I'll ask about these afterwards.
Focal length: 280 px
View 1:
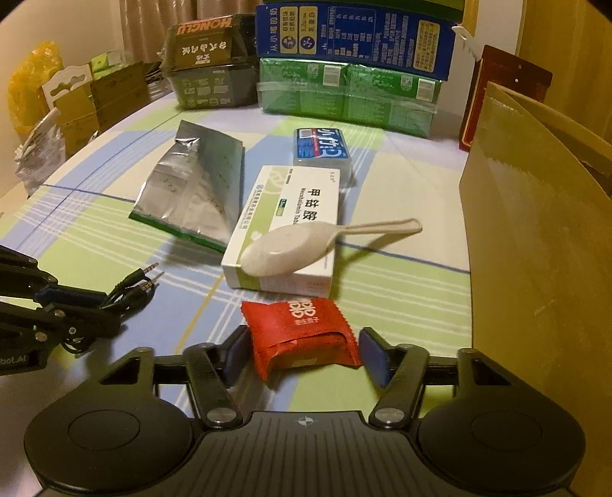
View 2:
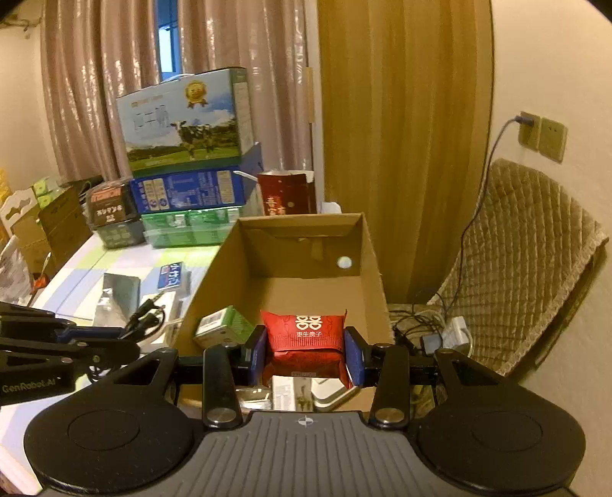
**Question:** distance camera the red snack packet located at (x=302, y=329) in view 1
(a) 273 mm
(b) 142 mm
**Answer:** b

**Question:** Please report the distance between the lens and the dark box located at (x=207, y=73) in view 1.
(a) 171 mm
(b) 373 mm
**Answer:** b

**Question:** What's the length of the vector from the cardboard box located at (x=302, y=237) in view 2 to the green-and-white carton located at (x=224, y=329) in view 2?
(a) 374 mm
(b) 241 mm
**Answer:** b

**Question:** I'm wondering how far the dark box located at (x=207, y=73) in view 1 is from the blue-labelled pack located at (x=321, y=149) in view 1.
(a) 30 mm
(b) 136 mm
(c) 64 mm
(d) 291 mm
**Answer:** d

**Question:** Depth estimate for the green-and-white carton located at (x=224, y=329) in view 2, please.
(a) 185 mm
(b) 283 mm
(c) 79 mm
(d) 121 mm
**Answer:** b

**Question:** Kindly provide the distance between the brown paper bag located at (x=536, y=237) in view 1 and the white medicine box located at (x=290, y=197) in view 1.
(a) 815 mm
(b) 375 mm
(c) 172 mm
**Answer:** c

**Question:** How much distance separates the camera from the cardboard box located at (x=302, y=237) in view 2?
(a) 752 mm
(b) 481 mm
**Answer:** b

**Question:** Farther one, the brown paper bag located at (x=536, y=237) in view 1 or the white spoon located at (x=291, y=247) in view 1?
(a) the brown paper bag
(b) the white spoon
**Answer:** b

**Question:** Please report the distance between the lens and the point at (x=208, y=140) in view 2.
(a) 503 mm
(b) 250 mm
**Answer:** a

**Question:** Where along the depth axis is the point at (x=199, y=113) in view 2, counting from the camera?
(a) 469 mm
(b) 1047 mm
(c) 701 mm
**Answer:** a

